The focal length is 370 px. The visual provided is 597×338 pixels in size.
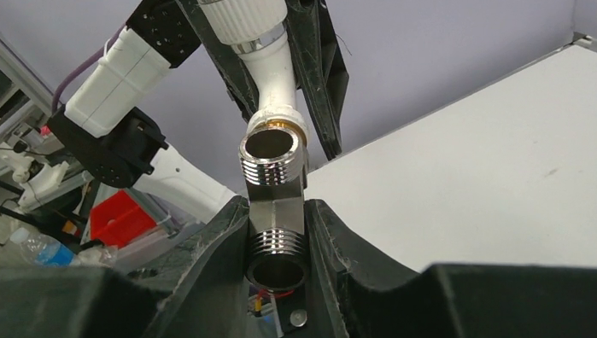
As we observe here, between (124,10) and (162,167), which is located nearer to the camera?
(162,167)

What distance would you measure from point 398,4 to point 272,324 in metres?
0.621

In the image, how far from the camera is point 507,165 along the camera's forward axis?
0.661m

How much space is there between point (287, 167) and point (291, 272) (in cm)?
3.4

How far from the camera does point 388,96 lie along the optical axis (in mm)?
817

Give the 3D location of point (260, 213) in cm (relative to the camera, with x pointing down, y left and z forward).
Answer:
(1.5, 1.3, 12.4)

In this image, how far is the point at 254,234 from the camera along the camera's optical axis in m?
0.118

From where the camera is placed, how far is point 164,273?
70 millimetres

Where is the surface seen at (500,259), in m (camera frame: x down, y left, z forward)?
(0.132, -0.297, 0.553)

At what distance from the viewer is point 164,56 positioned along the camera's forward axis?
33.9 cm

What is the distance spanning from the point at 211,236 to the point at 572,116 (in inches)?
31.16

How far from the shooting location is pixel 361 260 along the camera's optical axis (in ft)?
0.269

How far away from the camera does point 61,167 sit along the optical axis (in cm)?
127.4

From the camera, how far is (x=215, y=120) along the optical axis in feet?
2.503

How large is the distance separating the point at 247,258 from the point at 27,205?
1.484m

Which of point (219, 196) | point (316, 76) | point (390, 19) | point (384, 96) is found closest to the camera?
point (316, 76)

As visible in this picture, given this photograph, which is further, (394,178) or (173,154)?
(394,178)

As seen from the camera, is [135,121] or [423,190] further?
[423,190]

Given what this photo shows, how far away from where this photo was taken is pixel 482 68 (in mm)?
826

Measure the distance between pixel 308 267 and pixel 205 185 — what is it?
433 mm

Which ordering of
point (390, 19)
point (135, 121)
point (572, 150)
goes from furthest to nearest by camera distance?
point (390, 19)
point (572, 150)
point (135, 121)

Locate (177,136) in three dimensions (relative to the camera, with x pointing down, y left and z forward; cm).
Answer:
(-6.8, 25.7, 76.8)

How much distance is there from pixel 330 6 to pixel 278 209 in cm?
63.2
